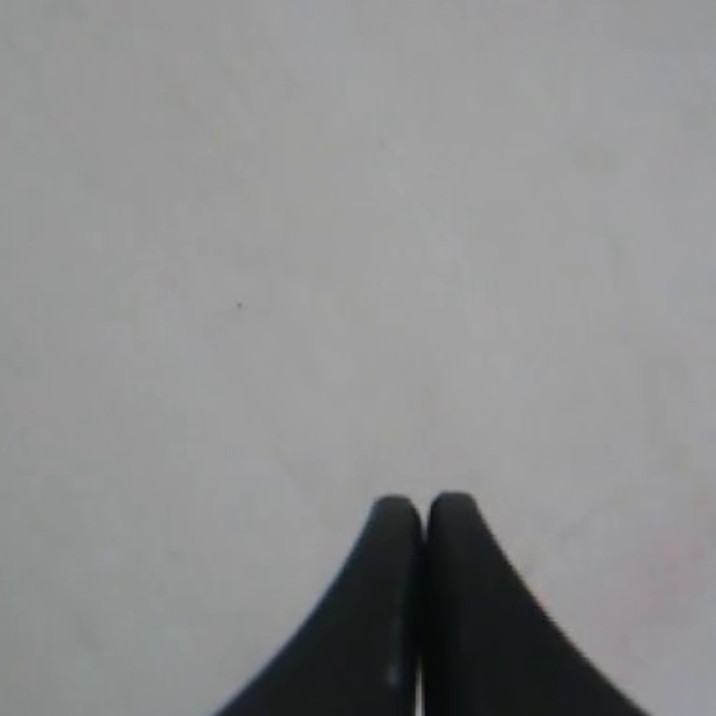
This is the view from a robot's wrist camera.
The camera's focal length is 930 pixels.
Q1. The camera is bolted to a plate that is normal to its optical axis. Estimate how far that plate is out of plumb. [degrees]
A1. 72°

